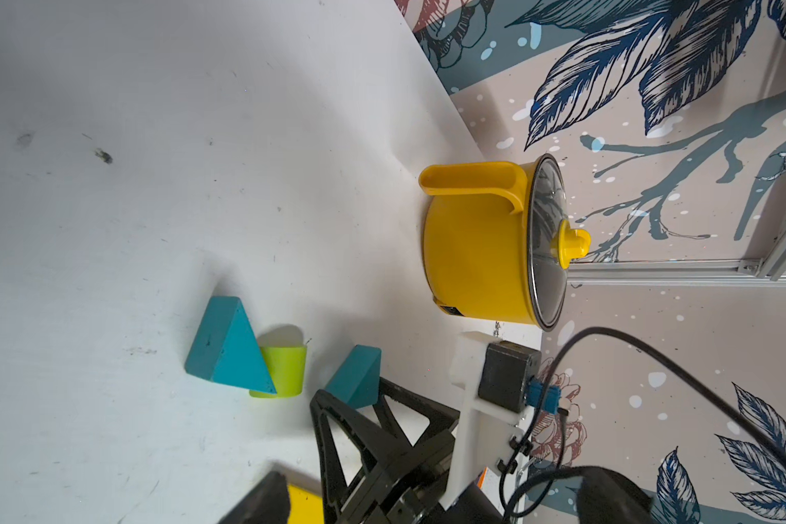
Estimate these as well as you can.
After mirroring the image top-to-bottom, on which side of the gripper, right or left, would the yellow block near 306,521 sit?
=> left
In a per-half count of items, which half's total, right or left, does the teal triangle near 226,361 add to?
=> left
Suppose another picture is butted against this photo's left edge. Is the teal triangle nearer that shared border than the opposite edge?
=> yes
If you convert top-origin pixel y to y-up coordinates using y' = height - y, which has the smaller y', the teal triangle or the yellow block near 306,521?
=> the yellow block
